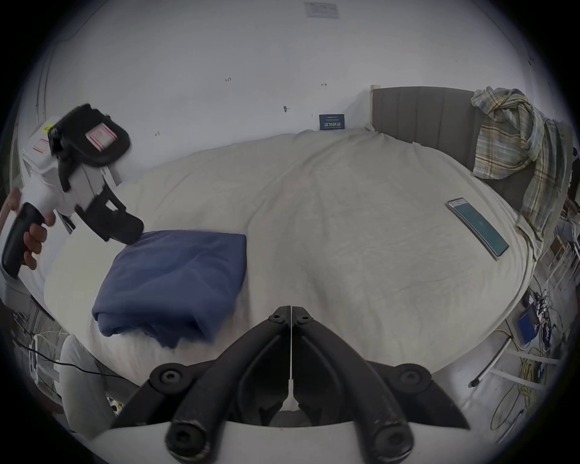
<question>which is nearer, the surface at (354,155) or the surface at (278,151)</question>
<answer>The surface at (354,155)</answer>
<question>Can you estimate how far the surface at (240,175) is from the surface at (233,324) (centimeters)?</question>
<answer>39.3 cm</answer>
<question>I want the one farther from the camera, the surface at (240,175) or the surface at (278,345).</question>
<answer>The surface at (240,175)</answer>
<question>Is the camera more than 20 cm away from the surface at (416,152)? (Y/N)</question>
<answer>Y</answer>
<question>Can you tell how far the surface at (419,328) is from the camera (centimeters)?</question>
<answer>12.4 cm</answer>
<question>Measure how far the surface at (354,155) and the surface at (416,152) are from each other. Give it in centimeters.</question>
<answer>25.5 cm</answer>
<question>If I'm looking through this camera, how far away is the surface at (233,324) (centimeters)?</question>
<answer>15.9 cm</answer>
